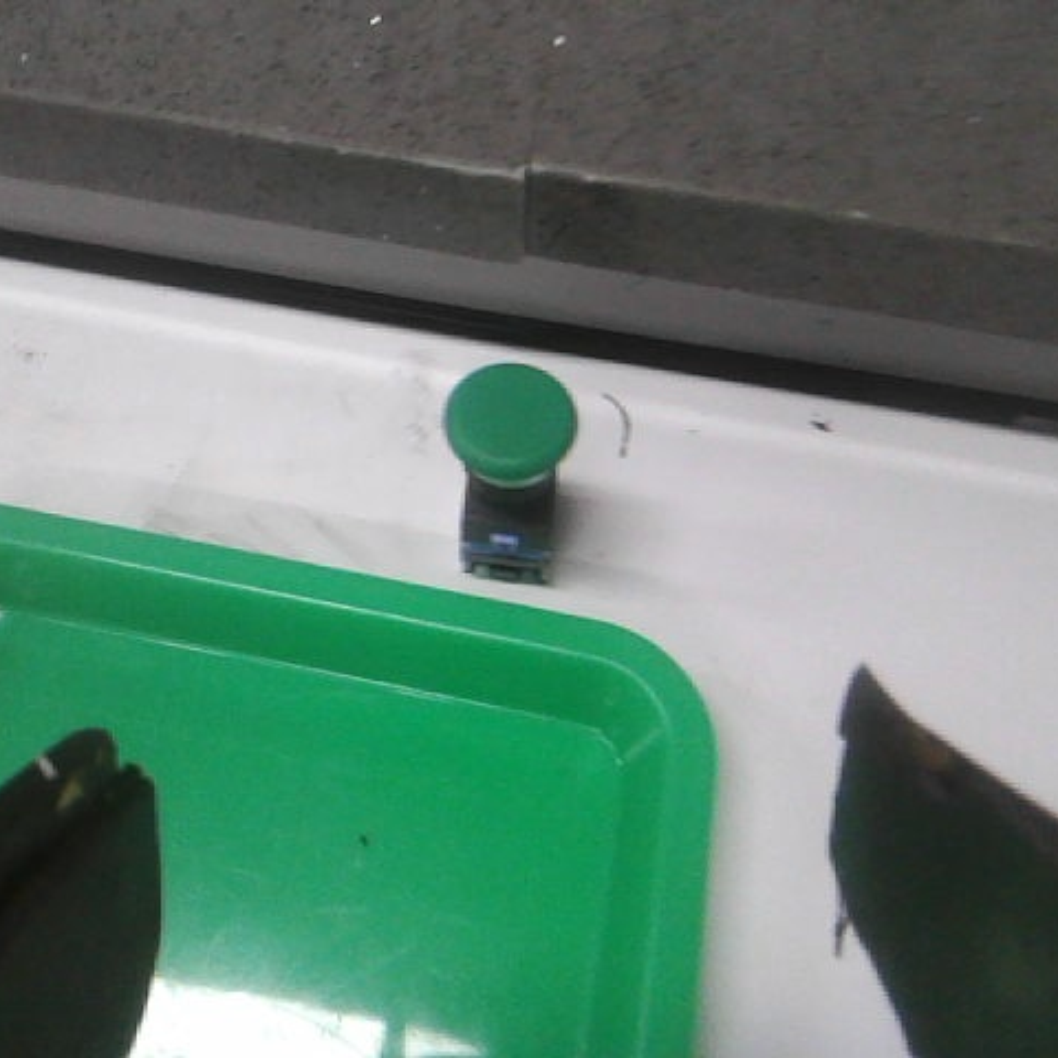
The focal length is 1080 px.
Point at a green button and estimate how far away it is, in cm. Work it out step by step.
Location: (508, 419)
Endpoints: (466, 378), (555, 466)
Apparent size = sqrt((555 - 466)^2 + (466 - 378)^2) = 125 px
Physical size: about 3.7 cm
Distance from the camera = focal length * physical size / apparent size = 1080 * 3.7 / 125 = 32.0 cm
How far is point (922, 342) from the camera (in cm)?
36.5
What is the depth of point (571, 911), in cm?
30.8
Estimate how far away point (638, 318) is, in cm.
39.2
